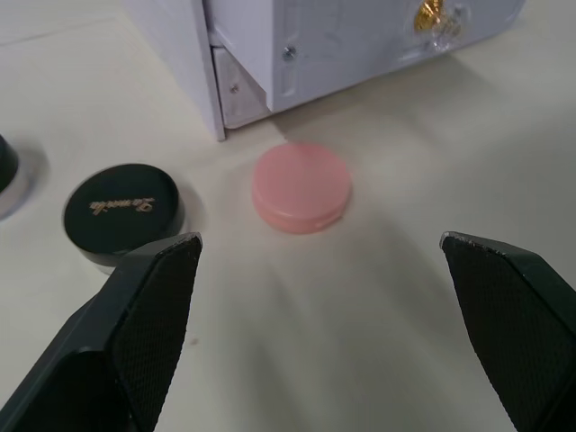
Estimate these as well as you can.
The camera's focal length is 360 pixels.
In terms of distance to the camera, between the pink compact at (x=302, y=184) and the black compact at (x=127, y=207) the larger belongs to the pink compact.
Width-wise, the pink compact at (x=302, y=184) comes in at 2 inches.
